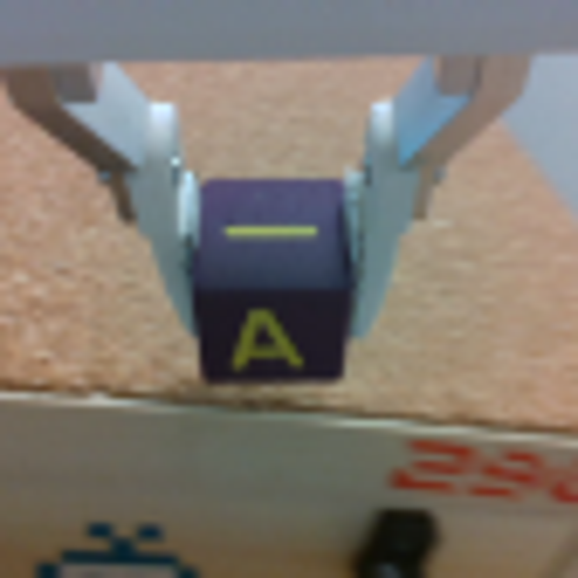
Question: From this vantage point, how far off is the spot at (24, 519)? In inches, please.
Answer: 9.1 inches

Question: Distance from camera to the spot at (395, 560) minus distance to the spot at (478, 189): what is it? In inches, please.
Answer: -4.3 inches

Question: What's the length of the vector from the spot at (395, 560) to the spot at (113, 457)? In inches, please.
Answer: 4.1 inches

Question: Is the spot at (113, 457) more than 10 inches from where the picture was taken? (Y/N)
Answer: N

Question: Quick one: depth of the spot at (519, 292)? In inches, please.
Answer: 11.5 inches

